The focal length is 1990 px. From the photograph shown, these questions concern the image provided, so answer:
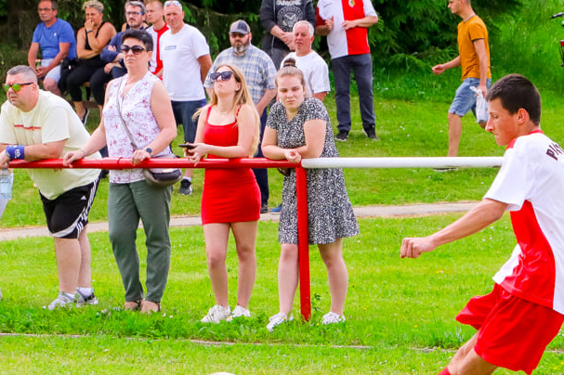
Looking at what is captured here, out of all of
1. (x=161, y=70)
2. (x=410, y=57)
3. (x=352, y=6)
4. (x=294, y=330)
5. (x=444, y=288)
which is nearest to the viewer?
(x=294, y=330)

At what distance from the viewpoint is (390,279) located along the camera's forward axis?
19615mm

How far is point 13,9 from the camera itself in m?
38.7

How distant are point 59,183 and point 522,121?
27.3 feet

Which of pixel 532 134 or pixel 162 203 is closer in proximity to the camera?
pixel 532 134

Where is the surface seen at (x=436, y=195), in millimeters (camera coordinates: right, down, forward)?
(2229, 114, 28795)

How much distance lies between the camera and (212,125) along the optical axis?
16.2 m

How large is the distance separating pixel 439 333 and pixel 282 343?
1169 millimetres

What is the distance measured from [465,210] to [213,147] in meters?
11.7

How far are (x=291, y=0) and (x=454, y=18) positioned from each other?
16.6 meters

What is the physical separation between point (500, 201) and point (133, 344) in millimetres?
6394

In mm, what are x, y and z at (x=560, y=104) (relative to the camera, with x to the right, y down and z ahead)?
(5974, -1783, 42681)

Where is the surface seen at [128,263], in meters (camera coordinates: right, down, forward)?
(-1.27, 0.63, 16.52)

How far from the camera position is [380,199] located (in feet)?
94.3

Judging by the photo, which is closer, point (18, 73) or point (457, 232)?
point (457, 232)

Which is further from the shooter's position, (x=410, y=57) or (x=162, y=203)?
(x=410, y=57)

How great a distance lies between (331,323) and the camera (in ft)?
50.5

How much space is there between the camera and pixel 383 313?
1683 centimetres

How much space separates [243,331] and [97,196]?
13.8 meters

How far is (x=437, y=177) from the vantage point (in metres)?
30.5

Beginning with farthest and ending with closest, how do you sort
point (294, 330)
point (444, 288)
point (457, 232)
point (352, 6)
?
1. point (352, 6)
2. point (444, 288)
3. point (294, 330)
4. point (457, 232)

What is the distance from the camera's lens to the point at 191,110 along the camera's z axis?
26.4 m

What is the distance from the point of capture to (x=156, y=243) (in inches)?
648
